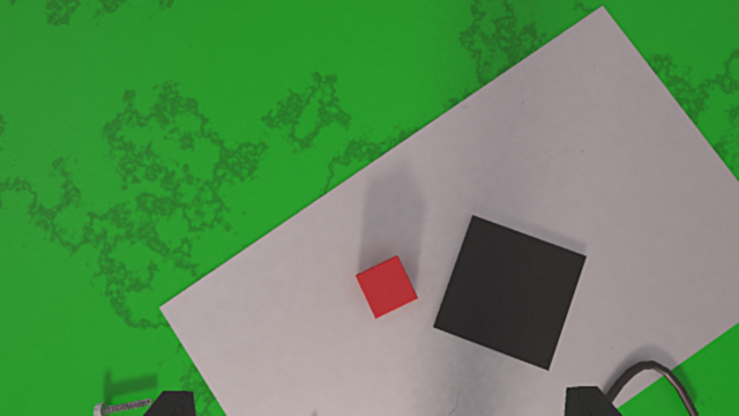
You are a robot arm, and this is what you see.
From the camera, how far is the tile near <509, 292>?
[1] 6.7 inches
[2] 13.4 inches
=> [2] 13.4 inches
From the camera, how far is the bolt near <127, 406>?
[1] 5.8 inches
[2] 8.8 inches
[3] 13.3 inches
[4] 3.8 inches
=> [3] 13.3 inches
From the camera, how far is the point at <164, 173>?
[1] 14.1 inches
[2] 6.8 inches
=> [1] 14.1 inches
